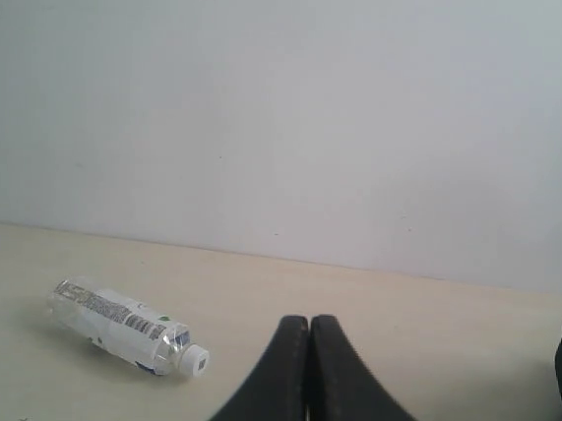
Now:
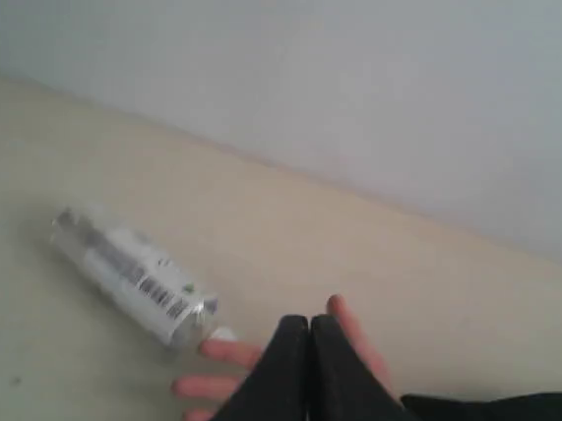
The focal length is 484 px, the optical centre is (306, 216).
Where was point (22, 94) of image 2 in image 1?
[11, 239]
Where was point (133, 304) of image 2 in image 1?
[120, 339]
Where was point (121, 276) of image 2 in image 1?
[109, 320]
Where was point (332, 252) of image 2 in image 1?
[281, 302]
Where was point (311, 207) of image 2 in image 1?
[261, 277]
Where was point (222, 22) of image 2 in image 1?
[173, 148]
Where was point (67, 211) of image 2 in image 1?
[62, 284]
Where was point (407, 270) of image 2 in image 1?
[345, 306]
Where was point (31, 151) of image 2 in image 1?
[23, 271]
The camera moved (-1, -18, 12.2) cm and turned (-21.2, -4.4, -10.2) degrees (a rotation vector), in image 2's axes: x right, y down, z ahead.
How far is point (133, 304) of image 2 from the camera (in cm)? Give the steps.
Match in image 1: (120, 339)
Lens distortion: small
Without the rotation = (120, 339) rotated by (21.2, 4.4, 10.2) degrees = (161, 127)
Parallax in y = 127 - 304 = -177 px
Pixels from centre = 127 - 216 = -89 px
Depth = (focal length * move down - pixels from centre * move ahead) / parallax = (484 * (-18) - (-89) * 12.2) / (-177) = (-8712 - (-1085.8)) / (-177) = -7626.2 / (-177) = 43.1 cm
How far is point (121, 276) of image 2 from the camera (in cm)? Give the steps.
Match in image 1: (109, 320)
Lens distortion: small
Without the rotation = (109, 320) rotated by (21.2, 4.4, 10.2) degrees = (152, 107)
Parallax in y = 107 - 276 = -169 px
Pixels from centre = 107 - 216 = -109 px
Depth = (focal length * move down - pixels from centre * move ahead) / parallax = (484 * (-18) - (-109) * 12.2) / (-169) = (-8712 - (-1329.8)) / (-169) = -7382.2 / (-169) = 43.7 cm
